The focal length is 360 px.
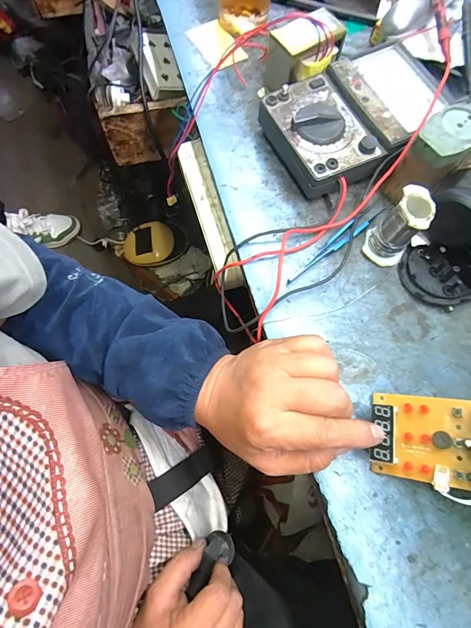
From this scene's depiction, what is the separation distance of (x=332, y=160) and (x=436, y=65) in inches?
7.35

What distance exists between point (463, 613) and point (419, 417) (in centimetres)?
13.5

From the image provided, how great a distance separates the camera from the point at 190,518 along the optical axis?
410 mm

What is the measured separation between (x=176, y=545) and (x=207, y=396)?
0.216 m

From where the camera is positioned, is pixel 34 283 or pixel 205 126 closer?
pixel 34 283

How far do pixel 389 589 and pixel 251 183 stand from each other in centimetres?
35.7

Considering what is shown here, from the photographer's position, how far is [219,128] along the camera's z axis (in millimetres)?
384

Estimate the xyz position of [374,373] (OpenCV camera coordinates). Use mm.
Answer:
(118, 50, 304)

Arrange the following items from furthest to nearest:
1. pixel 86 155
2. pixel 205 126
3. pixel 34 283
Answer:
pixel 86 155 → pixel 205 126 → pixel 34 283

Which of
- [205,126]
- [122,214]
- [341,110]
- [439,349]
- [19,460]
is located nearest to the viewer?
[19,460]

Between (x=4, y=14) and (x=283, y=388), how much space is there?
1874 millimetres

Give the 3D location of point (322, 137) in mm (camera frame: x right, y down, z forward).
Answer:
(80, -163, 332)

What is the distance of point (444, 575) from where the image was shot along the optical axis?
25.8cm

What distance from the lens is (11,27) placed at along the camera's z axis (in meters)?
1.394

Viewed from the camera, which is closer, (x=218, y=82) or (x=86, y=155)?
(x=218, y=82)

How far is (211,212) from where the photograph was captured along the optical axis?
1.249 feet

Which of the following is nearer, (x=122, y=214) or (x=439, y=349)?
(x=439, y=349)

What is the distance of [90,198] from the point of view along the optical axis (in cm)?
131.4

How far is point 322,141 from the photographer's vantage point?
0.332 metres

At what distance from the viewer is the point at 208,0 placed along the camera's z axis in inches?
17.73

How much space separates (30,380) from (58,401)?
2.7 cm

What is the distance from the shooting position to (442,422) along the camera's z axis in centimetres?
26.3

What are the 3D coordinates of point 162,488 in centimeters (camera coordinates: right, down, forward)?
(-8.3, 19.8, 40.8)
